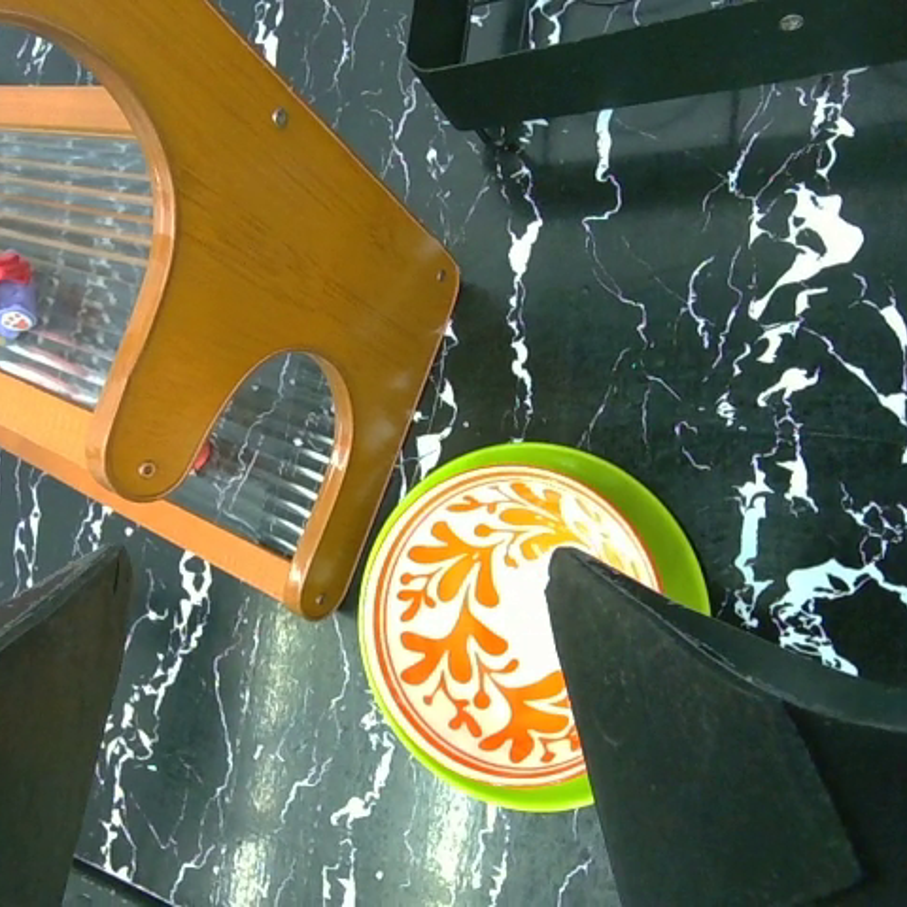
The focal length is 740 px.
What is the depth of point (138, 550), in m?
0.46
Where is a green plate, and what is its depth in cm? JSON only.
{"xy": [626, 486], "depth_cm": 29.3}
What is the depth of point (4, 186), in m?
0.34
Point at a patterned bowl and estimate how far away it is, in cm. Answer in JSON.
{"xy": [462, 666], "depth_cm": 30.9}
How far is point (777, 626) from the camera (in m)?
0.28
